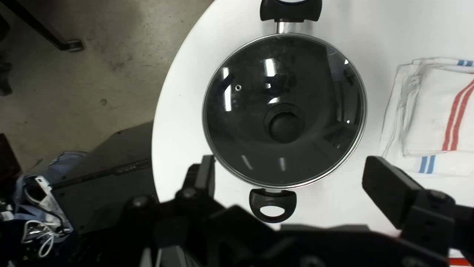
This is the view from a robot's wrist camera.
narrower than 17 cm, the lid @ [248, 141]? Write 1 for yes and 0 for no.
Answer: 0
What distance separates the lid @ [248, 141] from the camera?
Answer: 445 mm
